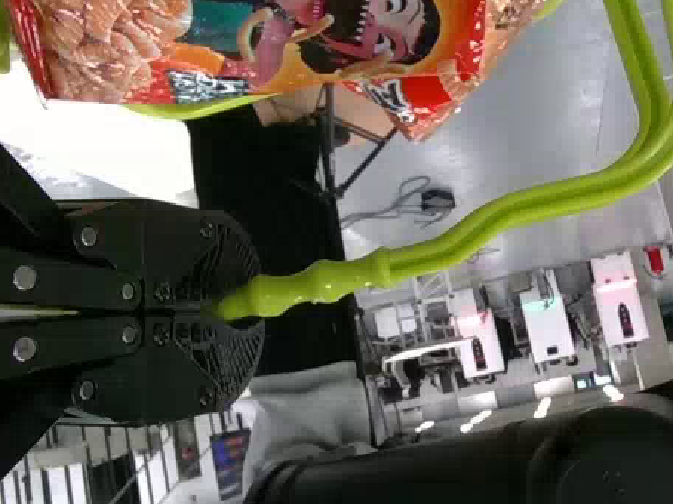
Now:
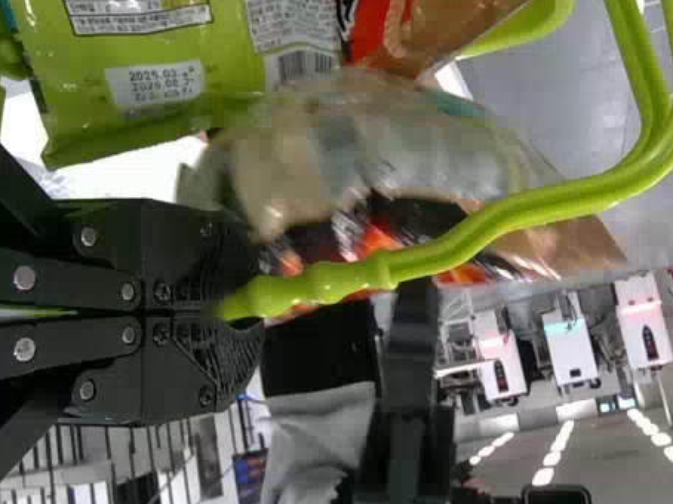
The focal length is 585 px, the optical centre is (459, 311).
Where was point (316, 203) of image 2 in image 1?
moved
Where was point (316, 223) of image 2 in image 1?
moved
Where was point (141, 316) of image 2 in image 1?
on the gripper
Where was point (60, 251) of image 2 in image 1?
on the gripper
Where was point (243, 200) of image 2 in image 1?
moved
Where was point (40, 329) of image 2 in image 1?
on the gripper
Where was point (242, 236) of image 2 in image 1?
moved
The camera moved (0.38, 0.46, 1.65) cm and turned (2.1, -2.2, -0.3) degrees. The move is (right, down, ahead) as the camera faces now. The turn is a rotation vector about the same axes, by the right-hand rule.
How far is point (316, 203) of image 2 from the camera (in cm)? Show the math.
In image 1: it moved, so can't triangulate
Depth by eye ≈ 18.0 cm
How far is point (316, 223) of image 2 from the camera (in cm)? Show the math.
In image 1: it moved, so can't triangulate
Depth by eye ≈ 18.2 cm
